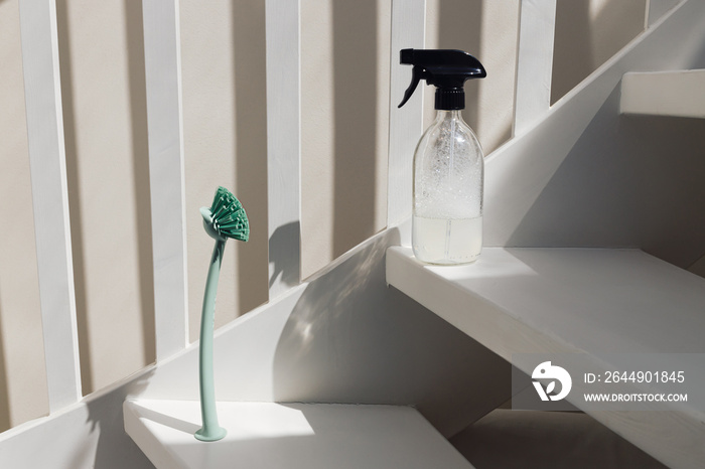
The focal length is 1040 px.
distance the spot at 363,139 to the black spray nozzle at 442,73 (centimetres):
50
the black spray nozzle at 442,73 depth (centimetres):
110
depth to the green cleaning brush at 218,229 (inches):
42
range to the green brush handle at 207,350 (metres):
1.11
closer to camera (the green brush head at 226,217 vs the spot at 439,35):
green brush head at 226,217
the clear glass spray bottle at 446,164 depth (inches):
45
